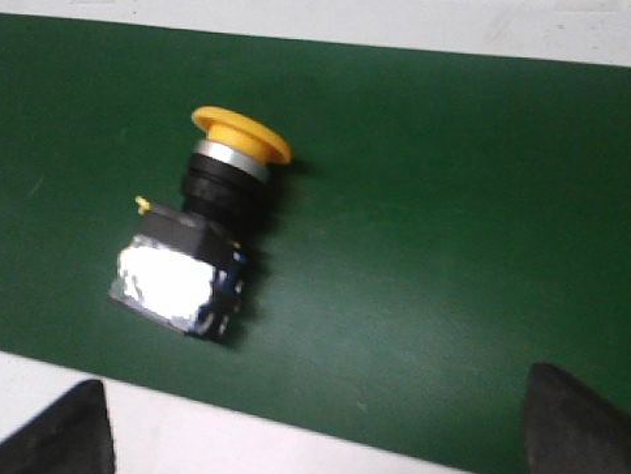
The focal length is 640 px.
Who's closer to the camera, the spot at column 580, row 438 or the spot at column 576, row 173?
The spot at column 580, row 438
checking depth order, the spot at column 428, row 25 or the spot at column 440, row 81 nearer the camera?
The spot at column 440, row 81
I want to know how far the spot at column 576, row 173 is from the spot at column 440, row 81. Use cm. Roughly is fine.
6 centimetres
